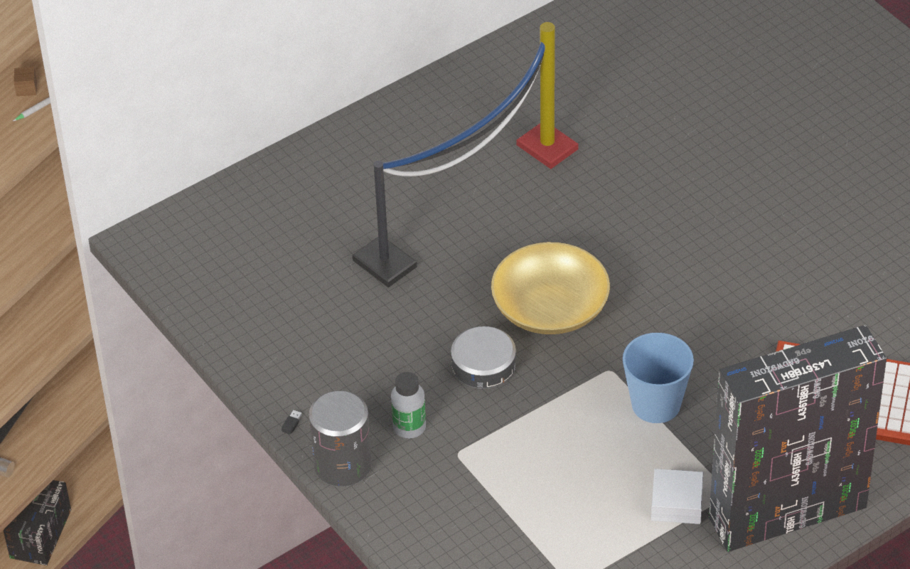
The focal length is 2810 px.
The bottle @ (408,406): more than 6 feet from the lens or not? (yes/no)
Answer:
yes
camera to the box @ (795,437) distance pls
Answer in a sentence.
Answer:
The z-distance from the camera to the box @ (795,437) is 11.1 feet.
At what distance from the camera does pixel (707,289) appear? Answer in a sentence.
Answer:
The distance between the lens and pixel (707,289) is 12.5 feet.
